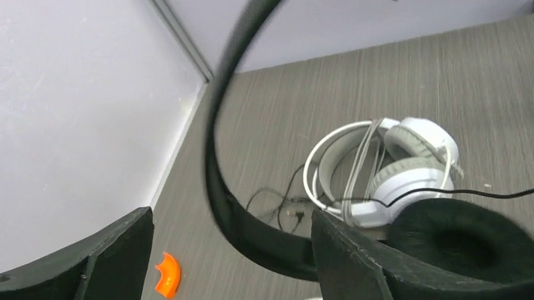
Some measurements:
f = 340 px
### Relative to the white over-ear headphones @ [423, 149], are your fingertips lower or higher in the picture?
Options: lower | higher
lower

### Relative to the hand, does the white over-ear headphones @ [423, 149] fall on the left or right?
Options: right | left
right

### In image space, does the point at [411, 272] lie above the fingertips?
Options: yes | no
no

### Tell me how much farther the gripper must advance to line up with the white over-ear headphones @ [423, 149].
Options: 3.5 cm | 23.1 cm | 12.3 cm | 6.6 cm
23.1 cm

